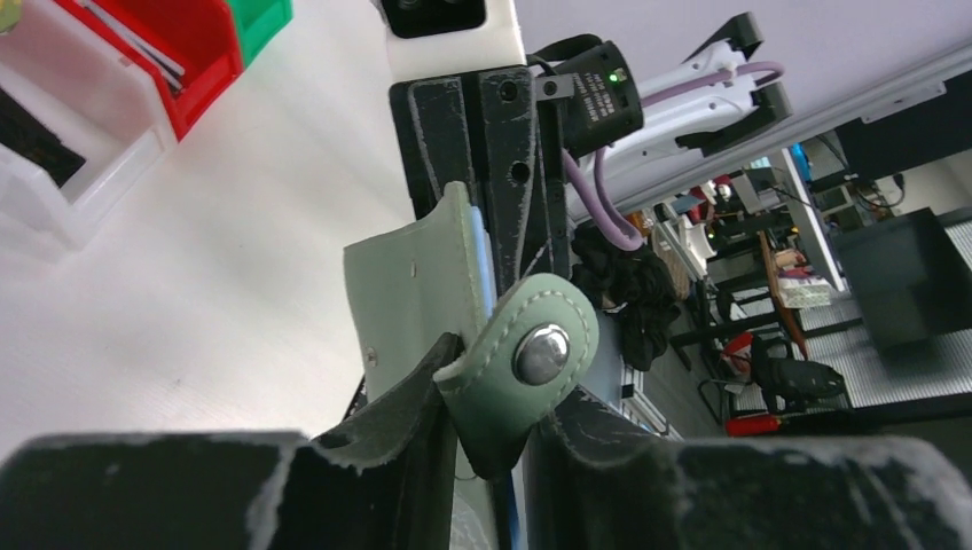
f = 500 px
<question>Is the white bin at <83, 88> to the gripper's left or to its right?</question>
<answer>left</answer>
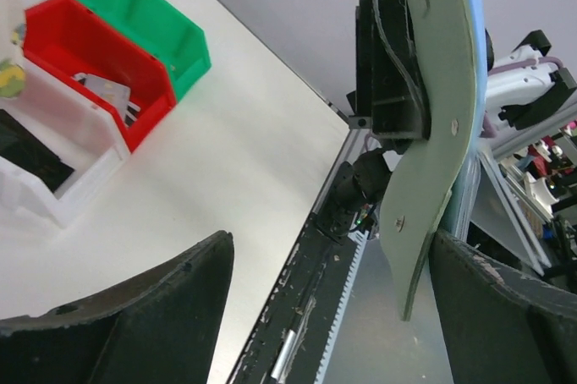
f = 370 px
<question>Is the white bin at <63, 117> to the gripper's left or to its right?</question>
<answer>left</answer>
